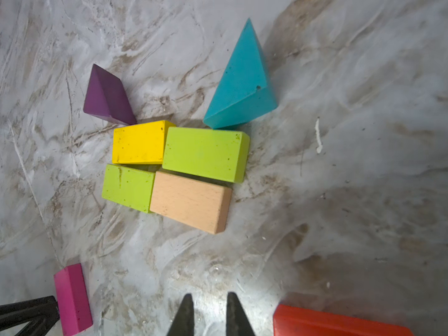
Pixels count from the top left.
Q: How far does the hand have to reach forward to get level with the green brick at pixel (203, 152) (inches)? Just the number.
A: 2.8
Q: In its own camera frame, must the tool tip rise or drop to point straight at the green brick at pixel (203, 152)?
A: up
